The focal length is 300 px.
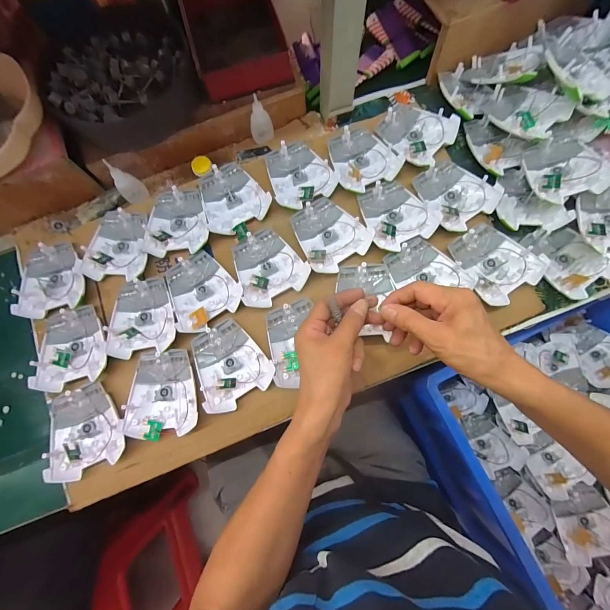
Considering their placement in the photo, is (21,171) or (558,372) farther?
(558,372)

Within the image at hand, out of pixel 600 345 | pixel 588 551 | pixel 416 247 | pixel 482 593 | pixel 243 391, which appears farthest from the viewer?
pixel 600 345

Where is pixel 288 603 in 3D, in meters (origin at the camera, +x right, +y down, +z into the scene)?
(-0.015, 0.269, 0.273)

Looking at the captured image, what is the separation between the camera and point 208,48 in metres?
0.46

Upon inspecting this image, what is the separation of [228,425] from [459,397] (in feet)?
1.41

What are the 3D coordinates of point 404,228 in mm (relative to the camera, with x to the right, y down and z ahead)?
(145, -112, 444)

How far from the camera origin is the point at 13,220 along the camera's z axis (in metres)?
0.48

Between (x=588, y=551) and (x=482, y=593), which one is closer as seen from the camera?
(x=482, y=593)

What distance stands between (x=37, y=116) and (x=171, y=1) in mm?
266

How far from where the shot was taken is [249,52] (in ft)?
1.55

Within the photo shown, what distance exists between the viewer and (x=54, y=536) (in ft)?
2.20

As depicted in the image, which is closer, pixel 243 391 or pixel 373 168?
pixel 243 391

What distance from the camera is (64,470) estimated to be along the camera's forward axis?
38.0 cm

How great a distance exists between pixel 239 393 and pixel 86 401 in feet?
0.67

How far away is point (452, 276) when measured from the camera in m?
0.43

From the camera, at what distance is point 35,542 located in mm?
649

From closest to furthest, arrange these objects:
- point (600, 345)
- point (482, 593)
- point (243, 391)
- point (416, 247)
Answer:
point (482, 593), point (243, 391), point (416, 247), point (600, 345)

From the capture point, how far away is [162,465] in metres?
0.40

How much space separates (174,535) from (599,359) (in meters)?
1.11

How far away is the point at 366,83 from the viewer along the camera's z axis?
53.9cm

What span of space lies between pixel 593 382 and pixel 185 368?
70.1cm

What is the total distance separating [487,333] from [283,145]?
387 millimetres

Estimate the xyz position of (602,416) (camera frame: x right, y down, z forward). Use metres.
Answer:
(0.260, 0.097, 0.266)
